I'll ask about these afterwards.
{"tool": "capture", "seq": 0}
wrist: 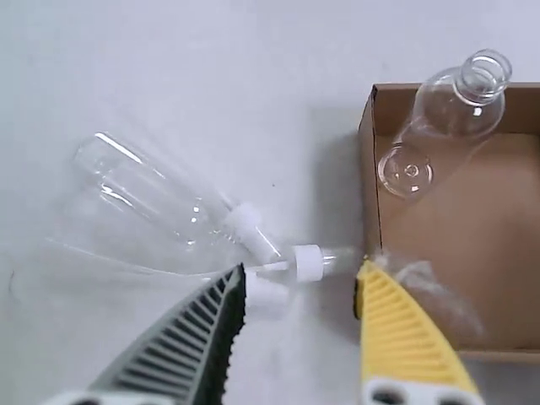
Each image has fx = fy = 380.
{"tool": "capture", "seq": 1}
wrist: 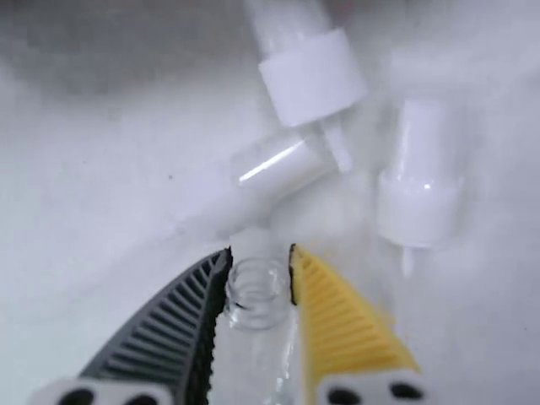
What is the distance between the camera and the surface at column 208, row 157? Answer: It's about 4.9 in away.
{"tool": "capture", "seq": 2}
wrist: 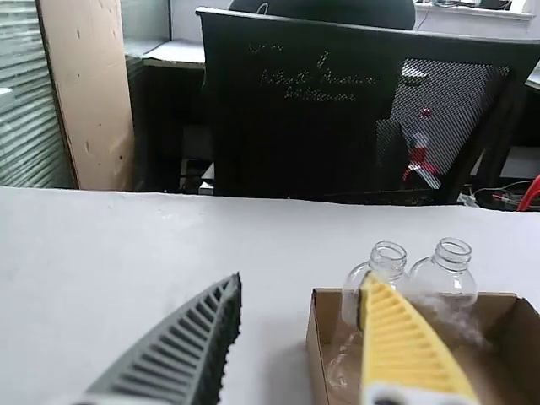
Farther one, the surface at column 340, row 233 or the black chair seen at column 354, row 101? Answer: I think the black chair seen at column 354, row 101.
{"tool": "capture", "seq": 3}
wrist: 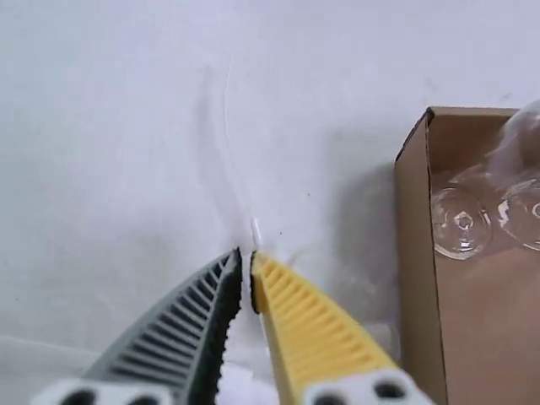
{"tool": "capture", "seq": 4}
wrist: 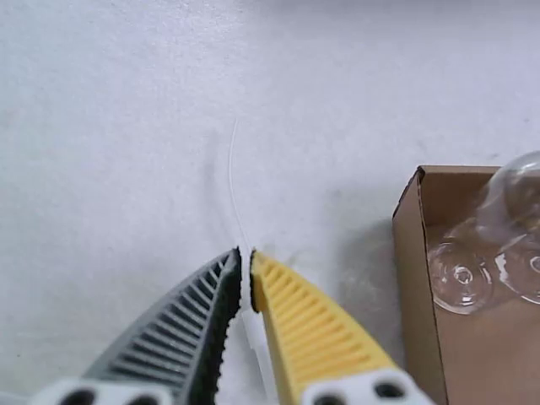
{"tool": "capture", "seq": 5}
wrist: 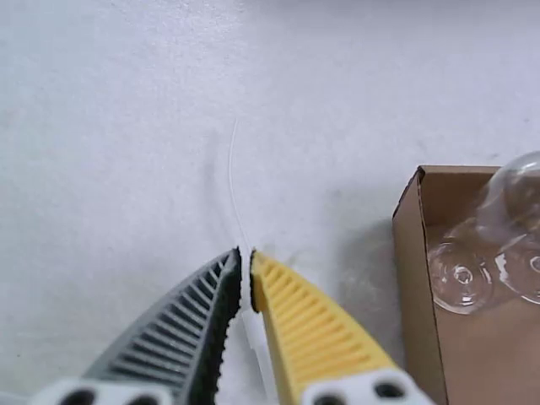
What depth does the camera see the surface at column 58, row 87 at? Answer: 9.9 in, roughly.
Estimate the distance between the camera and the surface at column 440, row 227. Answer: It's about 8.2 in away.
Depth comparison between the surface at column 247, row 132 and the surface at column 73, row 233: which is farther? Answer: It's the surface at column 247, row 132.
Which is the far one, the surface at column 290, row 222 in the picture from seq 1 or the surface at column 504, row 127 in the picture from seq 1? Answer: The surface at column 290, row 222 in the picture from seq 1, I'd say.
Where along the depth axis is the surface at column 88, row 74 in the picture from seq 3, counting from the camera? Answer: About 8.5 in from the camera.
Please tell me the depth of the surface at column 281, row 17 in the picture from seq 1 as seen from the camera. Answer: I'd say 4.0 in.
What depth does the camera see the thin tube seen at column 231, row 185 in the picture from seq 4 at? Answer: 8.6 in, roughly.
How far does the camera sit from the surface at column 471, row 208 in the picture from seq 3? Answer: 7.8 in from the camera.
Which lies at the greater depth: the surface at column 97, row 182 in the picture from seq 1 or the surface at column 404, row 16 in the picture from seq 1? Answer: The surface at column 97, row 182 in the picture from seq 1 lies farther out.
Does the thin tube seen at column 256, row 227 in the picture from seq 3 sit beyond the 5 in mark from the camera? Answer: yes
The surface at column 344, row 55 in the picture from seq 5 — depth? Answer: That's 10.6 in.
